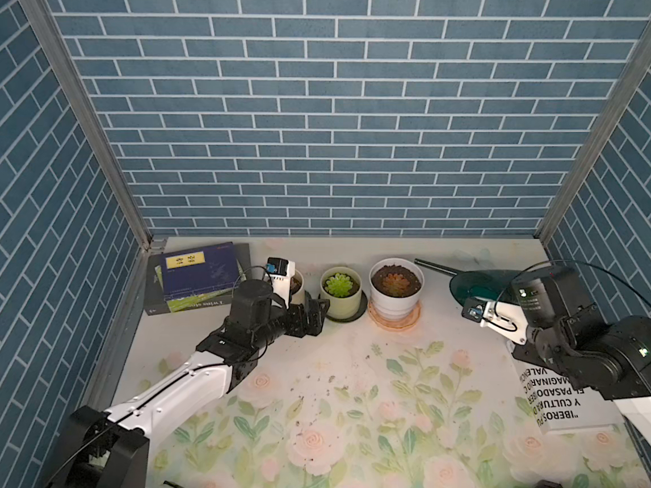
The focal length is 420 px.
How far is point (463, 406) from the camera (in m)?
0.916
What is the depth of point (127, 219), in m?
1.179
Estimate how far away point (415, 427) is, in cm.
88.4
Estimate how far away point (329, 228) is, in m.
1.260
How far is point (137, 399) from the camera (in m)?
0.494
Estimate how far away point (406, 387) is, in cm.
94.0
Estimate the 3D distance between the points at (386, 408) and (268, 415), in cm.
25.7
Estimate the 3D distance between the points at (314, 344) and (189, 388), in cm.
49.5
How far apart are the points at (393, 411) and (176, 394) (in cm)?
53.0
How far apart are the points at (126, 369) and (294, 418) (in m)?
0.414
